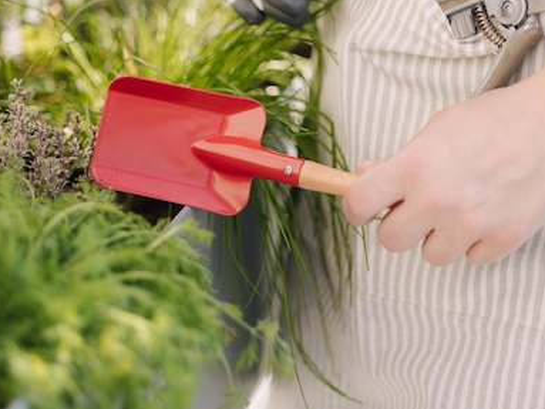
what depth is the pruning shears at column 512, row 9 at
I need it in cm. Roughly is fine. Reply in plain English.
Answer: The range from the camera to the pruning shears at column 512, row 9 is 102 centimeters.
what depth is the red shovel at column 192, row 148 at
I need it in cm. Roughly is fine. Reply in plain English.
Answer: The range from the camera to the red shovel at column 192, row 148 is 107 centimeters.
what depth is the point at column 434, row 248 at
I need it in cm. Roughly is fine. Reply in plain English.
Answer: The range from the camera to the point at column 434, row 248 is 100 centimeters.
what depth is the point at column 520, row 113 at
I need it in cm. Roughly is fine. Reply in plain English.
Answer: The range from the camera to the point at column 520, row 113 is 96 centimeters.
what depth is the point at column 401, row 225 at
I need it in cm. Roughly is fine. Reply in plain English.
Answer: The range from the camera to the point at column 401, row 225 is 99 centimeters.
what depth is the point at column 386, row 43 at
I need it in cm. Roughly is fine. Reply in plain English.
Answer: The range from the camera to the point at column 386, row 43 is 108 centimeters.
